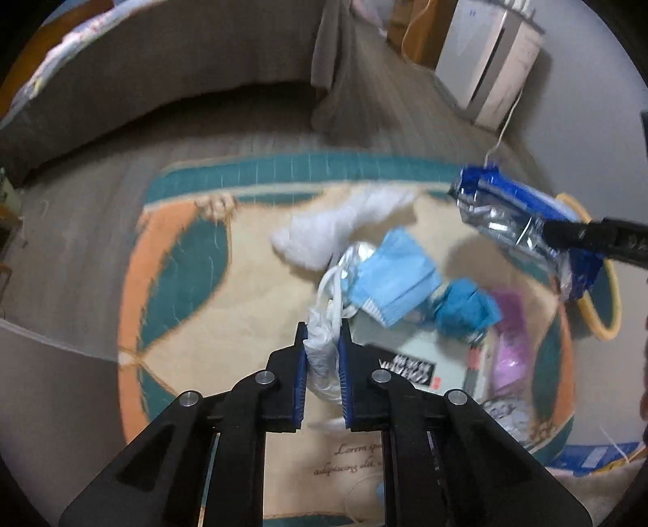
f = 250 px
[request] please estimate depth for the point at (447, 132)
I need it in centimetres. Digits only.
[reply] 72.7
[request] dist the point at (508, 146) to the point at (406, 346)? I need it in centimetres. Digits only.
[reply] 111.7
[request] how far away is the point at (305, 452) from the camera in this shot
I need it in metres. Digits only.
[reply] 0.155
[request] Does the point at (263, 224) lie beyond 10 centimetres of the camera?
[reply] Yes
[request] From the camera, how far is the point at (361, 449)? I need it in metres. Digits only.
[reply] 0.158
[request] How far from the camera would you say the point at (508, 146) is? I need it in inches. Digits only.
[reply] 30.4
